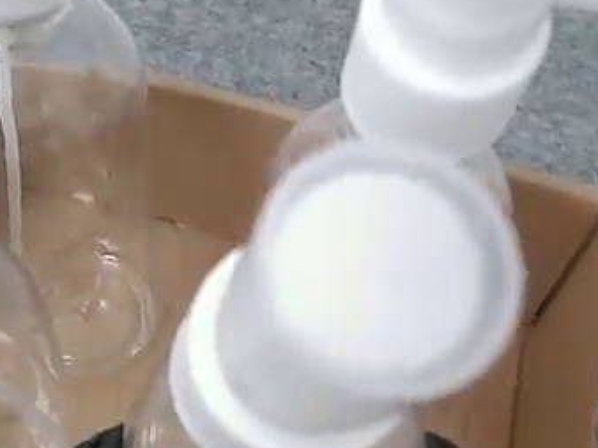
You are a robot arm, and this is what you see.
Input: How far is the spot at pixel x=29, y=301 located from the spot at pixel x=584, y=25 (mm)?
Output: 269 mm
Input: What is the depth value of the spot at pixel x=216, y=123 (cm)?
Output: 20 cm
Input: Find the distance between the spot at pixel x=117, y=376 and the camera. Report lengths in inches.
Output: 8 in
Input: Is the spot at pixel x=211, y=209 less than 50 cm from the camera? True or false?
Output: true
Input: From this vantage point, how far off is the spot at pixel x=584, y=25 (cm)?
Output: 32 cm
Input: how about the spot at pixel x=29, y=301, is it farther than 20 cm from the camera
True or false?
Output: false
